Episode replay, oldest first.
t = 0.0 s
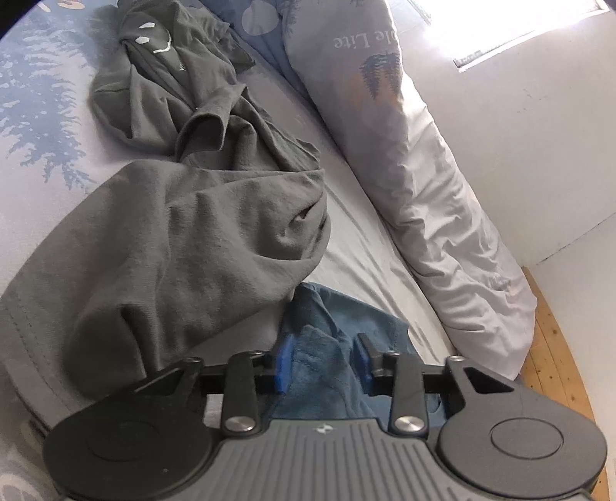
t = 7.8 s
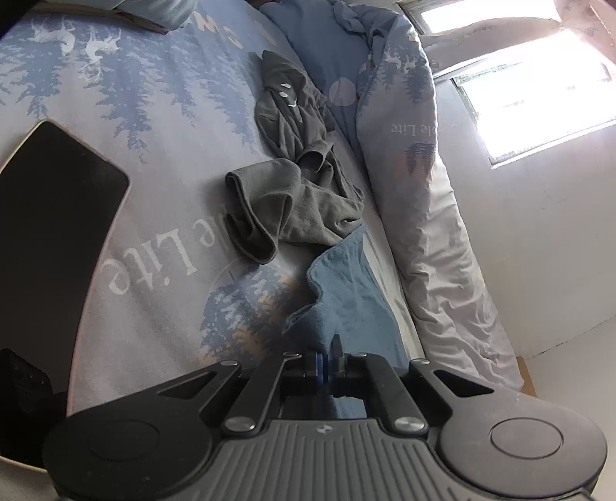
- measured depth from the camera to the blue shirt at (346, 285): 33.3 cm.
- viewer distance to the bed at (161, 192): 16.4 cm.
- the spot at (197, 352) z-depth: 15.3 cm.
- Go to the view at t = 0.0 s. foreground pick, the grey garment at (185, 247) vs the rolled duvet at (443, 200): The grey garment.
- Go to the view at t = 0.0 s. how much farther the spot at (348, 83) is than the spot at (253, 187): 24.3 cm.
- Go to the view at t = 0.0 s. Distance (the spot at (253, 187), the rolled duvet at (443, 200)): 60.6 cm.
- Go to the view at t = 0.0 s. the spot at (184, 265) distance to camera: 12.1 cm.
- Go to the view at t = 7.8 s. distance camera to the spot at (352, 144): 73.2 cm.
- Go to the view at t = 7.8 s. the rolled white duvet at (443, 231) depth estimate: 78.8 cm.
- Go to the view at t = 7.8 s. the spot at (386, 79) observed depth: 59.6 cm.
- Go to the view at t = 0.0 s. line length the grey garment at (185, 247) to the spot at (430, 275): 53.1 cm.
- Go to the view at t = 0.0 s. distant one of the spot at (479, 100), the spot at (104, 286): The spot at (479, 100).
